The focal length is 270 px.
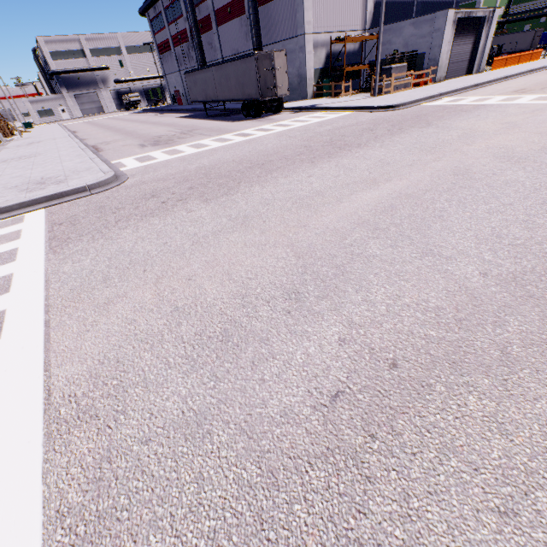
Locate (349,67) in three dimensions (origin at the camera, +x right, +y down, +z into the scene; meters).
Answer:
(7.24, -19.45, 25.88)

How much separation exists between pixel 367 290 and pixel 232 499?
271 centimetres

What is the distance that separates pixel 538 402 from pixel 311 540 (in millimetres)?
2142

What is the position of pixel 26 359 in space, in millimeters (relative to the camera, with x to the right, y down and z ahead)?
(-3062, 1067, 3396)

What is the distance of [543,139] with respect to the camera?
322 inches

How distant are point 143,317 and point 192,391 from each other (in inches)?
60.0

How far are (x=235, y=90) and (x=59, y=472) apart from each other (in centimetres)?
2630

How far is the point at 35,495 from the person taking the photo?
2.18 m

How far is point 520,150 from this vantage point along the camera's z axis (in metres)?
7.61

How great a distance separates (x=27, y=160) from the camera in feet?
51.9

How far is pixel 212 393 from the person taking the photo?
272 centimetres

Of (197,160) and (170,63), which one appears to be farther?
(170,63)

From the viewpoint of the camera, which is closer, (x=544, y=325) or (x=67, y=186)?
(x=544, y=325)

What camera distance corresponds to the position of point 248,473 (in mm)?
2131

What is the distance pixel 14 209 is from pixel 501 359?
475 inches

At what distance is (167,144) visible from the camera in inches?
631

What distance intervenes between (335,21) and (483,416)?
33.7 meters

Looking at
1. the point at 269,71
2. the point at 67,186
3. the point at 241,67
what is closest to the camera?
the point at 67,186

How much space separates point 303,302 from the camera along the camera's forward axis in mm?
3629

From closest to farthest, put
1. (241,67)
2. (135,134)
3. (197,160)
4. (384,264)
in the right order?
(384,264)
(197,160)
(241,67)
(135,134)

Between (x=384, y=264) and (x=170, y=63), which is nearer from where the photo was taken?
(x=384, y=264)

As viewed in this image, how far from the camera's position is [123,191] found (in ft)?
29.6

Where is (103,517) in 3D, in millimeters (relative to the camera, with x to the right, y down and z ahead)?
(-1248, 1795, 2012)
